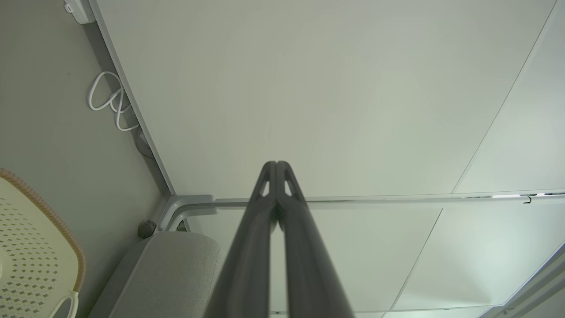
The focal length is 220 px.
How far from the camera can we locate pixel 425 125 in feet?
2.27

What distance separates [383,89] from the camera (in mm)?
633

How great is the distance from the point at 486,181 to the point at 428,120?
41.7 cm

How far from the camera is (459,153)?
2.453ft

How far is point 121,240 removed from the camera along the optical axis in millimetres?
661

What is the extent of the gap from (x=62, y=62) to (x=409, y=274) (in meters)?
1.64

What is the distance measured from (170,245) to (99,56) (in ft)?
2.04

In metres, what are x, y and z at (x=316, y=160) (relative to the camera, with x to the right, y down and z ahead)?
(0.121, 0.031, 0.771)

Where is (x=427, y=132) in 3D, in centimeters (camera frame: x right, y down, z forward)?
(48.1, -6.5, 70.7)

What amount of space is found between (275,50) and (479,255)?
1373 mm

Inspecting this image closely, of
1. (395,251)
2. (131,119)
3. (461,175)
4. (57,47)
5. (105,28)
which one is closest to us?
(57,47)

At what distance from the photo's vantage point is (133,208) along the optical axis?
0.72 metres

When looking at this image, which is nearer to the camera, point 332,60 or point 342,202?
point 332,60

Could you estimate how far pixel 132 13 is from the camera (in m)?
0.53

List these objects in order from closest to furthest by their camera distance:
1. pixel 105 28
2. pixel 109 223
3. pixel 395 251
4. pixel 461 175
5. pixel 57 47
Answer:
pixel 57 47 < pixel 105 28 < pixel 109 223 < pixel 461 175 < pixel 395 251

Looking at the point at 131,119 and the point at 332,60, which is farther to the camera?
the point at 131,119

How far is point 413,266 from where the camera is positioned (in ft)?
3.59

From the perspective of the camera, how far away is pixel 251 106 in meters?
0.66

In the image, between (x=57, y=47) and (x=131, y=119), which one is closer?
(x=57, y=47)

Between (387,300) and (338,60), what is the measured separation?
1.42m

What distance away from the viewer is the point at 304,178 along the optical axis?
2.665 ft

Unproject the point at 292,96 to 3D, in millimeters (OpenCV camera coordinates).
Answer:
(30, -167, 645)

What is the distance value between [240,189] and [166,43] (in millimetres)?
537
